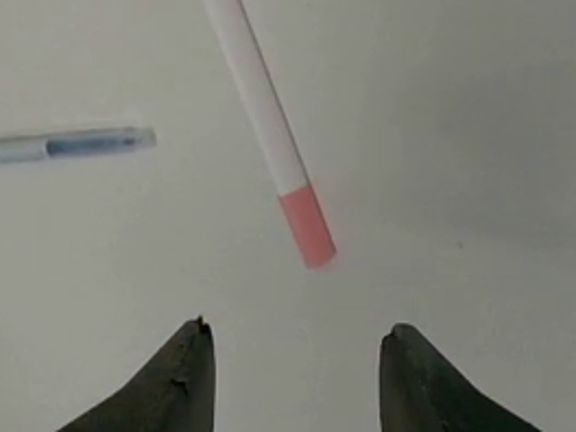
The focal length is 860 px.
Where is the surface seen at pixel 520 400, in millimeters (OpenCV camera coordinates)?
(86, 68, 313)

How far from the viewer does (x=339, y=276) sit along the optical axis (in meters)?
0.331

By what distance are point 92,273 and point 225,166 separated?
10.0cm

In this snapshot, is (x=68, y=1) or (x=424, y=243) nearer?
(x=424, y=243)

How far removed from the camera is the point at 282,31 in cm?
30.2

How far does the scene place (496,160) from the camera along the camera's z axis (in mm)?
282

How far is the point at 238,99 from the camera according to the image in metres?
0.322

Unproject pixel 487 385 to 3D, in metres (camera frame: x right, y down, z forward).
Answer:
(0.074, 0.063, 0.318)

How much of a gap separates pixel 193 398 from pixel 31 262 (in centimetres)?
31.7

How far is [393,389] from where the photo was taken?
13.3 cm

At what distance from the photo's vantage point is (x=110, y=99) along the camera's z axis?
0.352m

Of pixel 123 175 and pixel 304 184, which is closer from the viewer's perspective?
pixel 304 184

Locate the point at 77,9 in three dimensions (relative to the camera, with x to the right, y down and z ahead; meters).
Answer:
(-0.083, -0.082, 0.342)

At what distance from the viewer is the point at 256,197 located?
33.5 cm

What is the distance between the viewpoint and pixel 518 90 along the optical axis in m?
0.270

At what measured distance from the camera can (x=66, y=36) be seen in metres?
0.351

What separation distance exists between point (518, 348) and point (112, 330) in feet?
0.632

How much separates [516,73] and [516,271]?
0.070 meters

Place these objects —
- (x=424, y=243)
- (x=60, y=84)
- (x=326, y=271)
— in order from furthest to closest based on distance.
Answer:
(x=60, y=84) → (x=326, y=271) → (x=424, y=243)

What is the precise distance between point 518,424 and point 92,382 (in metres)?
0.357

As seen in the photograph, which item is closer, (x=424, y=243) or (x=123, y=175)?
(x=424, y=243)

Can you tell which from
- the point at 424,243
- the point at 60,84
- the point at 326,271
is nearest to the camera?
the point at 424,243

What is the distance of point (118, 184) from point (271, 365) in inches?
3.96
